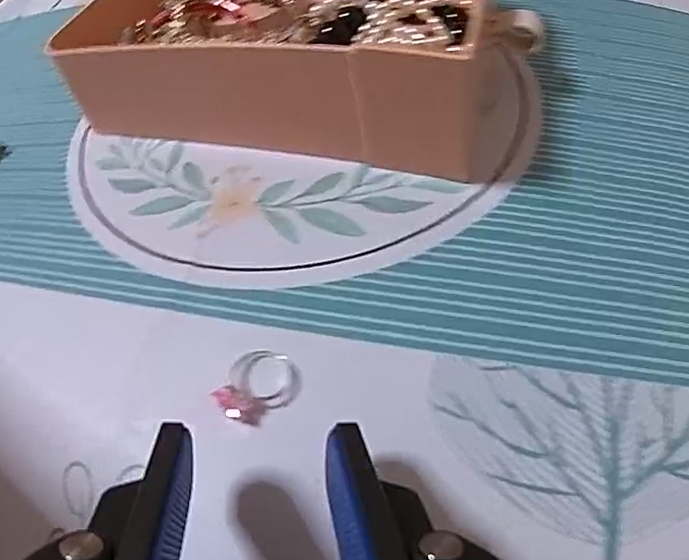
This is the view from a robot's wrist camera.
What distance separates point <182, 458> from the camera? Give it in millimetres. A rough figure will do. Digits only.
105

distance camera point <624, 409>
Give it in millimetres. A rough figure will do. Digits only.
136

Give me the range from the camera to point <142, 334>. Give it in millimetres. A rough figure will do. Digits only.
166

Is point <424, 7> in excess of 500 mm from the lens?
nope

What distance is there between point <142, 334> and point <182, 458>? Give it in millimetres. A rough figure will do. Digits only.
71

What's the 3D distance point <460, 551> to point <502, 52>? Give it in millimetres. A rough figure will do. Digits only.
217

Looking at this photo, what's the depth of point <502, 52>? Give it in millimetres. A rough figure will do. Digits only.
233

